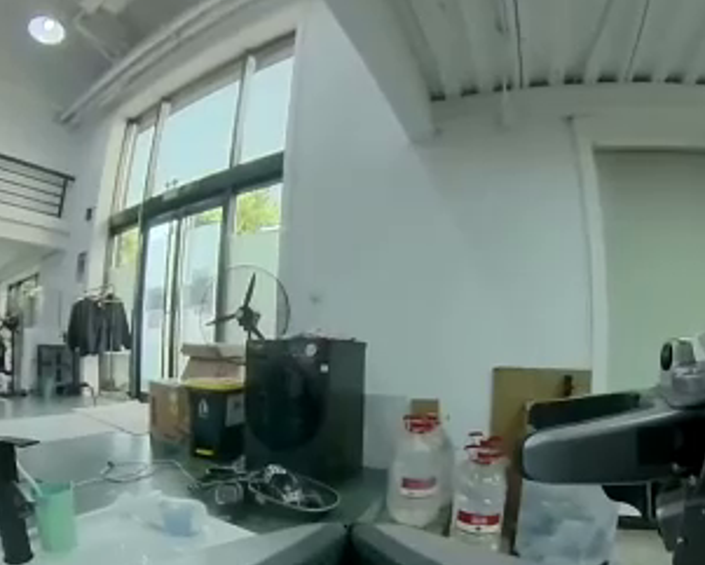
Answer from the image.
Report the depth value at the point at 345,177. In feet, please. Just the number.
Answer: 10
I'm checking: the bottle at 176,512 further than 1.1 feet from the camera?
Answer: yes
Is the point at 364,287 less than 6 feet from the camera?
Answer: no
